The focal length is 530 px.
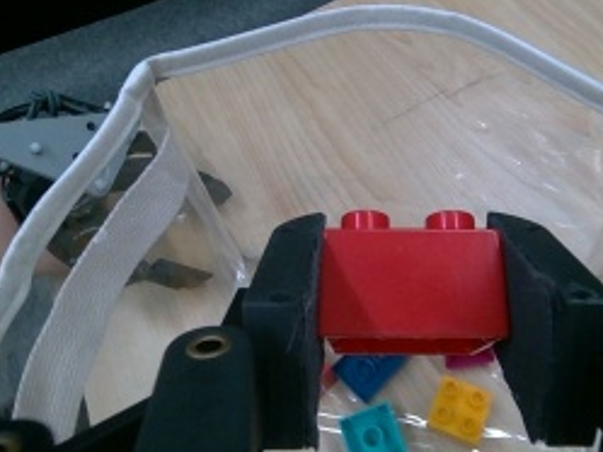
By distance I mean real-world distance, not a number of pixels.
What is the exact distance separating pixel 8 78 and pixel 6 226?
1.327 metres

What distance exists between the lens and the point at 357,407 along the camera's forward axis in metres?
0.333

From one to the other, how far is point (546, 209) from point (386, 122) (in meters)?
0.144

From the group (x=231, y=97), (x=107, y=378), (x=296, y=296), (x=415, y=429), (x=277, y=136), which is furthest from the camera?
(x=231, y=97)

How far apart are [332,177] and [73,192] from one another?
243mm

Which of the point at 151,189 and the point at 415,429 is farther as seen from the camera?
the point at 415,429

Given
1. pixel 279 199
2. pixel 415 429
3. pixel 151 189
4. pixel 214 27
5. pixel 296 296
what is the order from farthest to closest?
pixel 214 27, pixel 279 199, pixel 415 429, pixel 151 189, pixel 296 296

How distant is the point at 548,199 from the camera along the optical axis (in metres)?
0.371

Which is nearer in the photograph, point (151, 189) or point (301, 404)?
point (301, 404)

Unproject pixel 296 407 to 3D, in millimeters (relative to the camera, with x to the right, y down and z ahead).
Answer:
(0, 26, 75)

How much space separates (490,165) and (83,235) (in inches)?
11.38

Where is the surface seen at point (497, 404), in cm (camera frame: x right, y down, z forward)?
(12.2, 11.2, 31.7)

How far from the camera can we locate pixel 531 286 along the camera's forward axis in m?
0.077

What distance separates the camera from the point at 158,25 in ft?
4.879

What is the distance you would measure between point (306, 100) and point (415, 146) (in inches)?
4.15

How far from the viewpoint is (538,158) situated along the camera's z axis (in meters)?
0.388

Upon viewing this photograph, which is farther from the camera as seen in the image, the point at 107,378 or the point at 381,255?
the point at 107,378

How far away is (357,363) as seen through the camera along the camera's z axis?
332mm

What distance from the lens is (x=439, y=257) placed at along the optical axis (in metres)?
0.091

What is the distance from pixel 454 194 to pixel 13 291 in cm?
29.6

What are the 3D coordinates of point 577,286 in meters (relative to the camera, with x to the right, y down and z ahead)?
(0.040, 0.009, 0.072)

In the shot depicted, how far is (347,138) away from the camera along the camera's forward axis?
0.428 m

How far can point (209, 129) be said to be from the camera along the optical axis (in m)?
0.459
